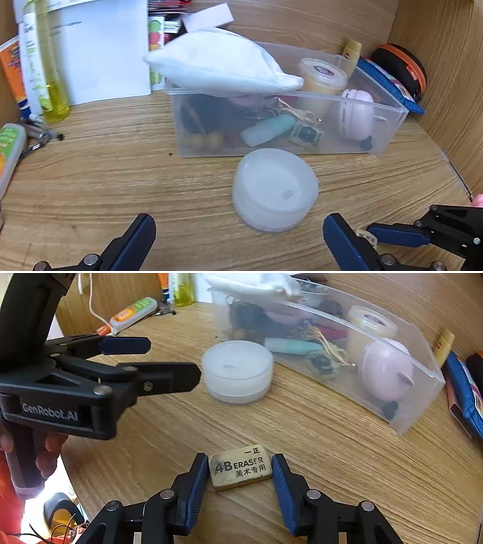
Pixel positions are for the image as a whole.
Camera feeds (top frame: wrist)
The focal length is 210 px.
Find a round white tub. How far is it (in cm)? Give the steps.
Pixel: (275, 188)
Edges: (234, 181), (315, 202)
Apparent size = √((315 - 234)² + (202 - 181)²) = 84 px
Real size ≈ 6.0 cm
Depth = focal length · real size / apparent size = 210 · 6.0 / 84 = 15.0 cm
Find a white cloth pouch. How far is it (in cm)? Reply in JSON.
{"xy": [221, 65], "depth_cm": 12.9}
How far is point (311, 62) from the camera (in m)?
0.247
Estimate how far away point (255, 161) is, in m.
0.158
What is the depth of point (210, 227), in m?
0.147
